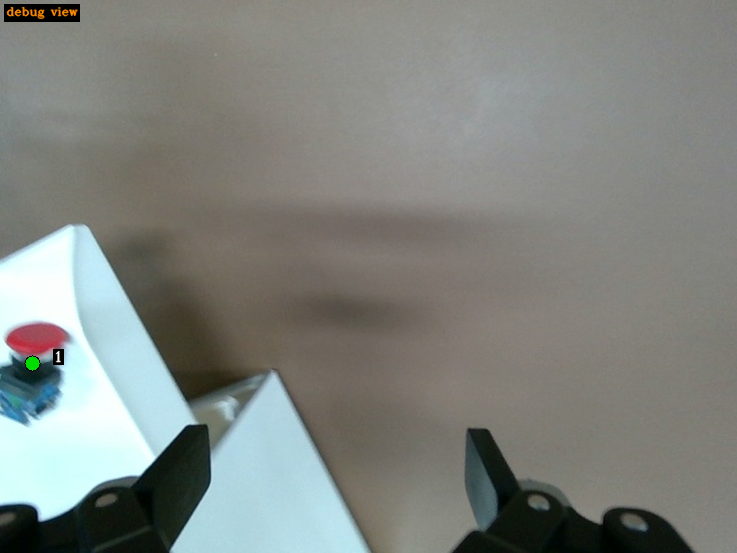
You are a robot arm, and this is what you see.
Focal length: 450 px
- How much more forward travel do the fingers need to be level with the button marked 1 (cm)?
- ~19.2cm
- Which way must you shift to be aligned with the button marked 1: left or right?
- left
